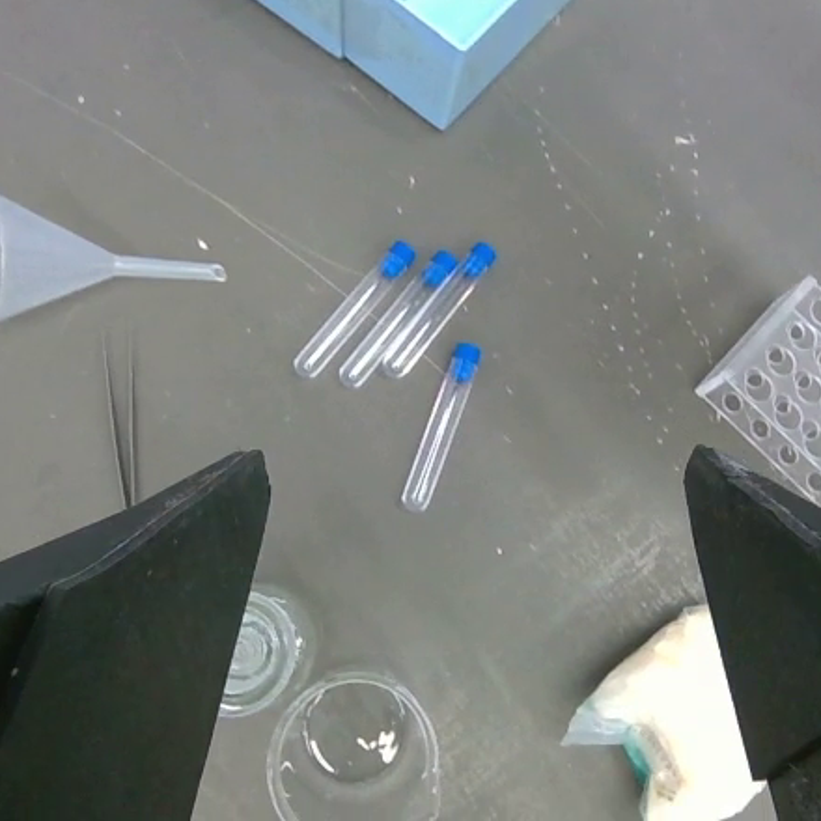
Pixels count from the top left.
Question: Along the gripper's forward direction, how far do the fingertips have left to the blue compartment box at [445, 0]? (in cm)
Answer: About 35.8 centimetres

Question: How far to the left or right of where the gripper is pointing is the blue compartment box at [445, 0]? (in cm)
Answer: 1.8 centimetres to the left

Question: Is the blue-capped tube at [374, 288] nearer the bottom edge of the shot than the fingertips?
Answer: No

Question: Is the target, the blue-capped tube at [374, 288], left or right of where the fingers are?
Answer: Left

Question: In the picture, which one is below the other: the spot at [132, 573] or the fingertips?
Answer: The spot at [132, 573]

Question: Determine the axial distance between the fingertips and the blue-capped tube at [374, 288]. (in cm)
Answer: About 19.0 centimetres

